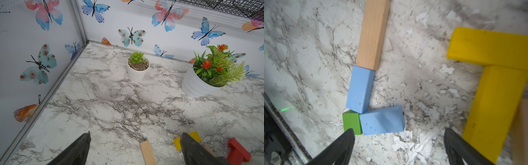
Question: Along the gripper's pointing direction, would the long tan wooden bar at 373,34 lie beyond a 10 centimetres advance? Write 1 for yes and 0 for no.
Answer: 0

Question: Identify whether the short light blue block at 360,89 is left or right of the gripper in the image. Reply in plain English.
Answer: Looks like left.

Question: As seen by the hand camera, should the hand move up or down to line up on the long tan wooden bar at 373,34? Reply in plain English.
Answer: Up, as the camera sees it.

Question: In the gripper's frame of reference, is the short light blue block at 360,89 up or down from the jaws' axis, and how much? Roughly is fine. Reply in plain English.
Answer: Target offset 2 centimetres up.

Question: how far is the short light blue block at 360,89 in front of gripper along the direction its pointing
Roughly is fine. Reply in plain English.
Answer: Around 5 centimetres to go.

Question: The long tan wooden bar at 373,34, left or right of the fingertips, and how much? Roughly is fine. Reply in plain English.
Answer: 3 centimetres to the left or so.

